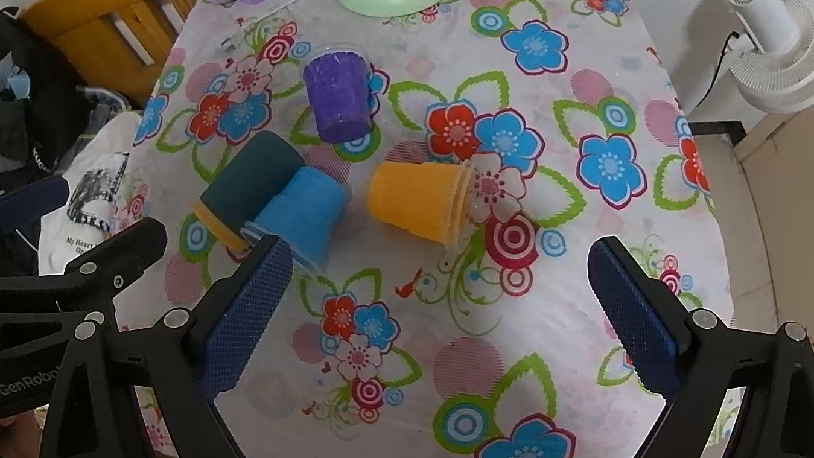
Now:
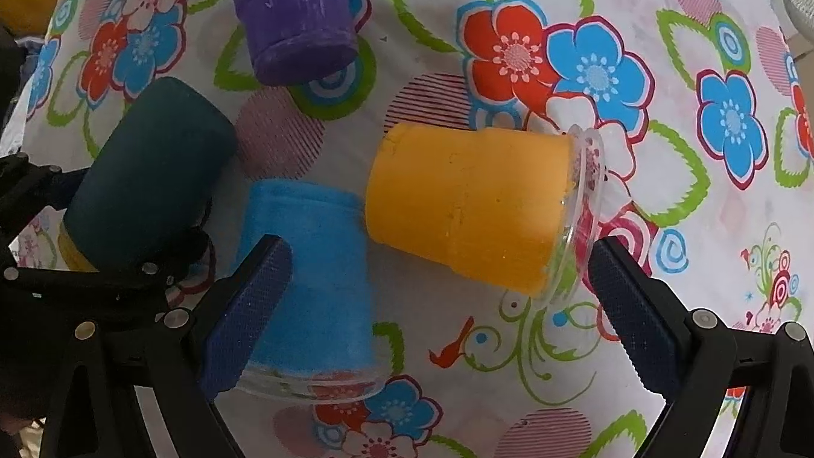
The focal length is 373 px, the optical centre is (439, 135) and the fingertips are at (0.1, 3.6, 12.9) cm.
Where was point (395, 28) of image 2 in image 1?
[391, 117]
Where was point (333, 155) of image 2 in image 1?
[354, 179]
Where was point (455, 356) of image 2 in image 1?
[410, 291]
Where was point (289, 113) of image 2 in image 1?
[332, 157]
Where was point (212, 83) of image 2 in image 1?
[288, 139]
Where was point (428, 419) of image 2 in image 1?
[391, 333]
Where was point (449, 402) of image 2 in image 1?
[405, 322]
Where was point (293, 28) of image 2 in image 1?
[339, 115]
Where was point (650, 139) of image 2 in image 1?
[538, 176]
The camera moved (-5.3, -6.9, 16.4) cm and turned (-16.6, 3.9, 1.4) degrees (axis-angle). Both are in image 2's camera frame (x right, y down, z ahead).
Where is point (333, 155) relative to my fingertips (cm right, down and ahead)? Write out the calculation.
In image 1: (354, 179)
Lens distortion: small
Without the rotation = (354, 179) rotated by (16.6, -3.9, -1.4) degrees = (326, 72)
Parallax in y = 72 - 155 = -83 px
Pixels from centre = 72 - 135 = -63 px
Depth = (focal length × move down - pixels from centre × move ahead) / parallax = (373 × (-6.9) - (-63) × 16.4) / (-83) = (-2573.7 - (-1033.2)) / (-83) = -1540.5 / (-83) = 18.6 cm
Right of the camera ≈ -5.5 cm
Down from the camera ≈ 1.1 cm
From the fingertips = (right, down, depth) - fingertips = (-5.5, 1.1, 18.6) - (0.1, 3.6, 12.9) = (-5.6, -2.5, 5.7) cm
Would the fingertips close on that exact spot? no
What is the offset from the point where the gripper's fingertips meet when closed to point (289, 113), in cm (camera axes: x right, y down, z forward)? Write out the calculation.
In image 1: (332, 157)
Lens distortion: small
Without the rotation = (332, 157) rotated by (16.6, -3.9, -1.4) degrees = (300, 50)
Parallax in y = 50 - 113 = -63 px
Pixels from centre = 50 - 135 = -85 px
Depth = (focal length × move down - pixels from centre × move ahead) / parallax = (373 × (-6.9) - (-85) × 16.4) / (-63) = (-2573.7 - (-1394)) / (-63) = -1179.7 / (-63) = 18.7 cm
Right of the camera ≈ -8.0 cm
Down from the camera ≈ -1.2 cm
From the fingertips = (right, down, depth) - fingertips = (-8.0, -1.2, 18.7) - (0.1, 3.6, 12.9) = (-8.1, -4.8, 5.8) cm
Would the fingertips close on that exact spot? no
